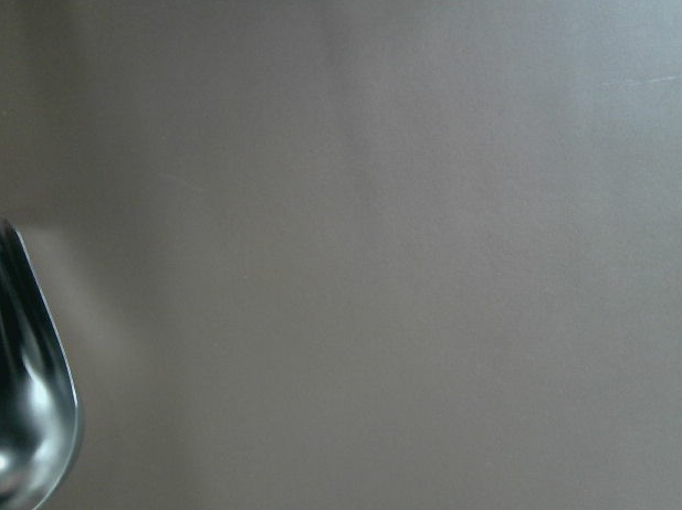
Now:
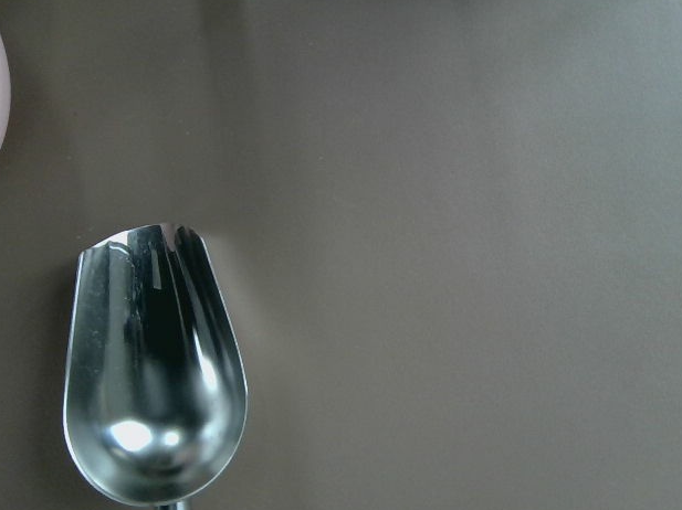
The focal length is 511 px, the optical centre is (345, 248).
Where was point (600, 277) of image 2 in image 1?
[466, 255]
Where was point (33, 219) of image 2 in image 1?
out of view
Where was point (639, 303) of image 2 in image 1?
[505, 278]
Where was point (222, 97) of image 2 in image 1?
[44, 71]
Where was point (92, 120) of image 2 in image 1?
out of view
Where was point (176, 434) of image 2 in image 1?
[1, 458]
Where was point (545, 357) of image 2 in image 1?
[415, 340]
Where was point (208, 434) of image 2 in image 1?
[41, 455]
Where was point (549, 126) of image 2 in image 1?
[408, 100]
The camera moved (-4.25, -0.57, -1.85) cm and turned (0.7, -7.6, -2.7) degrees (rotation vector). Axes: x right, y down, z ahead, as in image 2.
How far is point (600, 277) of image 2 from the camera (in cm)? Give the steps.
Same point in image 1: (466, 255)
Lens distortion: small
Corrected for the turn = (466, 255) rotated by (-0.7, 7.6, 2.7) degrees = (540, 269)
Parallax in x = 540 − 600 = -60 px
Pixels from centre = 540 − 345 = 195 px
Depth = (focal length × move right − pixels from centre × move ahead) / parallax = (511 × (-4.25) − 195 × (-1.85)) / (-60) = (-2171.75 − (-360.75)) / (-60) = -1811 / (-60) = 30.2 cm
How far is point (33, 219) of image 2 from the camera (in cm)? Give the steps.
Same point in image 1: out of view, so can't triangulate
Depth ≈ 30.2 cm
